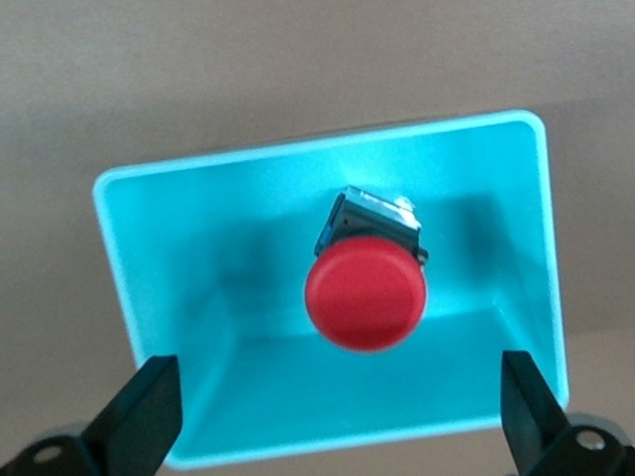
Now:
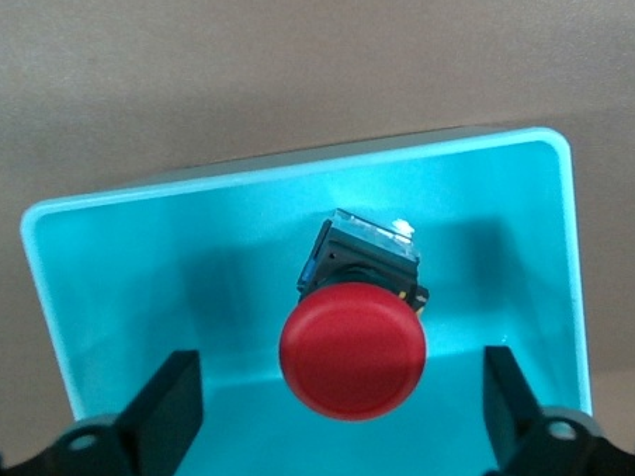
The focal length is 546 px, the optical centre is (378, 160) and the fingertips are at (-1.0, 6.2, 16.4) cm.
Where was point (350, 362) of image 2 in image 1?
[365, 300]
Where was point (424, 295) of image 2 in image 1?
[425, 256]
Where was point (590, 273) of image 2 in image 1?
[564, 243]
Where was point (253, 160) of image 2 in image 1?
[276, 141]
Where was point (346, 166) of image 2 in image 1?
[356, 142]
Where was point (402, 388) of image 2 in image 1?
[406, 326]
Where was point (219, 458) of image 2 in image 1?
[251, 395]
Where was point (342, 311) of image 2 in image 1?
[356, 260]
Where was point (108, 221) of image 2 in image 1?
[157, 191]
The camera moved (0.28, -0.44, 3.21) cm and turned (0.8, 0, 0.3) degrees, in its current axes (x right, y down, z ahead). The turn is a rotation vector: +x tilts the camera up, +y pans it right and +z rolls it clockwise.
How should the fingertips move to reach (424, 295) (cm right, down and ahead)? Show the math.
In image 1: (425, 256)
Lens distortion: small
Without the rotation = (425, 256) rotated by (-0.8, 0, -0.3) degrees = (426, 264)
Disparity in y = 264 - 295 = -31 px
Pixels from centre = 264 - 160 = 104 px
Depth = (focal length * move down - pixels from centre * move ahead) / disparity = (546 * (-0.44) - 104 * 3.21) / (-31) = (-240.24 - 333.84) / (-31) = -574.08 / (-31) = 18.5 cm
Right of the camera = (x - centre x) * depth / focal length = (424 - 378) * 18.5 / 546 = 1.6 cm
Down from the camera = (y - centre y) * depth / focal length = (295 - 160) * 18.5 / 546 = 4.6 cm
From the fingertips = (right, down, depth) - fingertips = (1.6, 4.6, 18.5) - (-1.0, 6.2, 16.4) = (2.6, -1.6, 2.1) cm
Between the fingers? no
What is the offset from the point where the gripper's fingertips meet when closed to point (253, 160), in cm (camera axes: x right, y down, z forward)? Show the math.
In image 1: (276, 141)
Lens distortion: small
Without the rotation = (276, 141) rotated by (-0.8, 0, -0.3) degrees = (276, 149)
Disparity in x = 276 - 253 = 23 px
Pixels from centre = 276 - 378 = -102 px
Depth = (focal length * move right - pixels from centre * move ahead) / disparity = (546 * 0.28 - (-102) * 3.21) / 23 = (152.88 - (-327.42)) / 23 = 480.3 / 23 = 20.9 cm
Right of the camera = (x - centre x) * depth / focal length = (253 - 378) * 20.9 / 546 = -4.8 cm
Down from the camera = (y - centre y) * depth / focal length = (160 - 160) * 20.9 / 546 = 0.0 cm
From the fingertips = (right, down, depth) - fingertips = (-4.8, 0.0, 20.9) - (-1.0, 6.2, 16.4) = (-3.8, -6.2, 4.5) cm
Between the fingers? no
